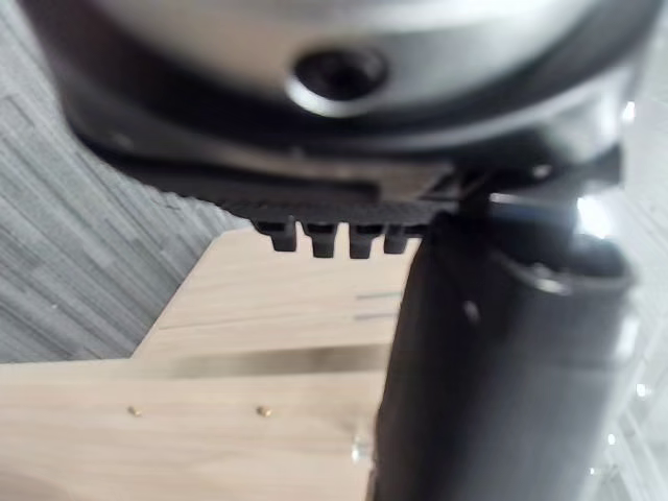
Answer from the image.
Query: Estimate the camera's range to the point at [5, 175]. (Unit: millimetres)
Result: 547
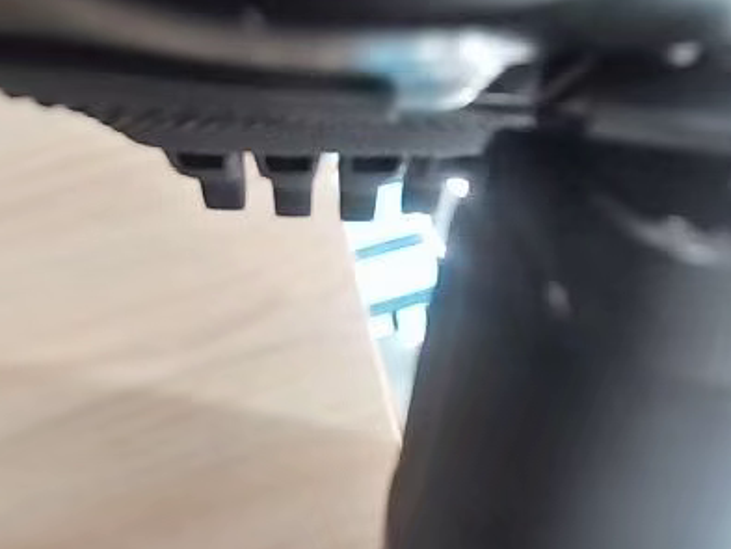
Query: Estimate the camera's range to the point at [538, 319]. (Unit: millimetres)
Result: 55
